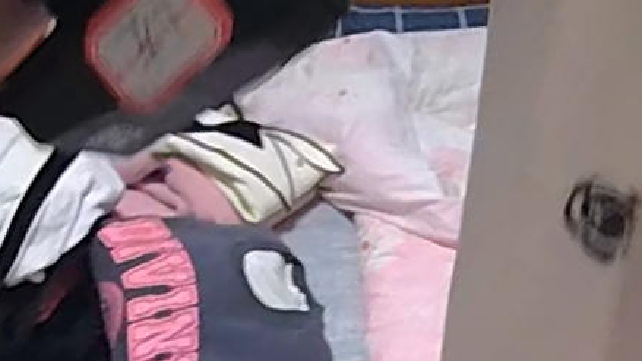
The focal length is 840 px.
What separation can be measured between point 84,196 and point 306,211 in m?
0.513

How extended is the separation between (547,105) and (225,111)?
55.79 inches

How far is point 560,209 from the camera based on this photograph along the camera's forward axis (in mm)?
255

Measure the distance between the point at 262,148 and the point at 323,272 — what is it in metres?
0.251

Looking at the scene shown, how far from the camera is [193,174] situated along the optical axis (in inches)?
56.90

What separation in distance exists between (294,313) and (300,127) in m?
0.610

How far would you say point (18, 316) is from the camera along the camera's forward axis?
1.102 m

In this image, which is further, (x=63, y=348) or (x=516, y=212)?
(x=63, y=348)

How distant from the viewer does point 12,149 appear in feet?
3.811

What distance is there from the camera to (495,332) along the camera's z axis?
0.917 ft

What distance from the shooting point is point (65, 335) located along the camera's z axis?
46.12 inches

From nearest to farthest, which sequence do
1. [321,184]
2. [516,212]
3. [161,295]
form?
1. [516,212]
2. [161,295]
3. [321,184]

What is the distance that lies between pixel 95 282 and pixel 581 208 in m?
0.991

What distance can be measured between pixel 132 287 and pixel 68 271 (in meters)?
0.097

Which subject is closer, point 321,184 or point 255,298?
point 255,298

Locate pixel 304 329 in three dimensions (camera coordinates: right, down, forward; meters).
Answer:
(-0.022, 0.204, 1.142)

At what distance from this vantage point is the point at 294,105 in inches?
68.49

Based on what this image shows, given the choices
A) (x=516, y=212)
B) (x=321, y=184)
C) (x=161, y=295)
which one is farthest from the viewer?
(x=321, y=184)

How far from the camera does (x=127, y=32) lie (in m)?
0.158

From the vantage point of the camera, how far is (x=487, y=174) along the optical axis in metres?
0.252

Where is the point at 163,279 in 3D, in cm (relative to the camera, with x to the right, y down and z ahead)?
(-21.4, 13.5, 113.9)

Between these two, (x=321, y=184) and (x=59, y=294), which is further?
(x=321, y=184)

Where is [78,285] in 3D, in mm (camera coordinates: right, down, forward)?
(-340, 148, 1178)
